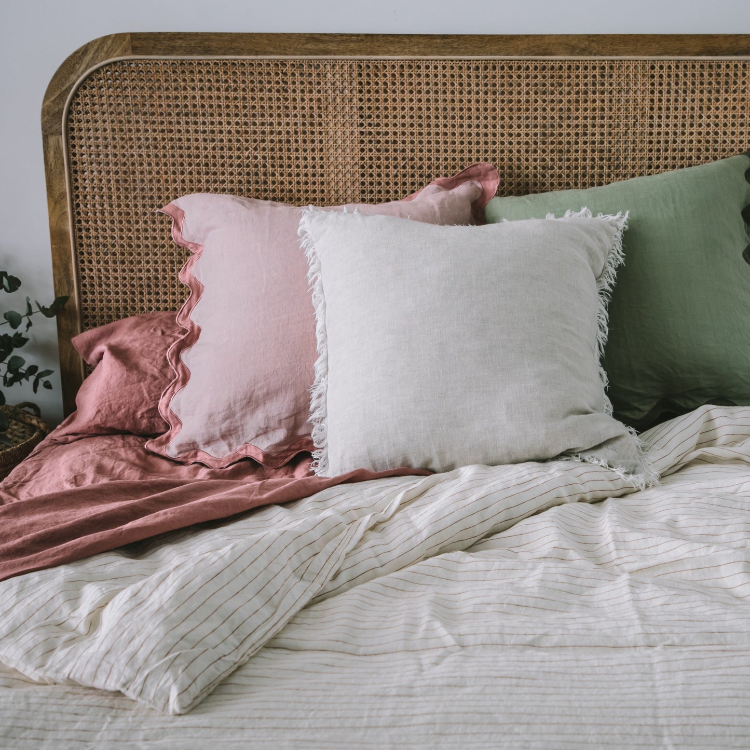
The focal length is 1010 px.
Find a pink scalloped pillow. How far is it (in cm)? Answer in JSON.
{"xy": [263, 319], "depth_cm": 180.0}
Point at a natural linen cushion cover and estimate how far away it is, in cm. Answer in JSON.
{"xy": [462, 342], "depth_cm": 162.4}
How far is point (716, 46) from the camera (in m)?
2.170
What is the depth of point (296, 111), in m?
2.177
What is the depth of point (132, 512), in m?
1.524
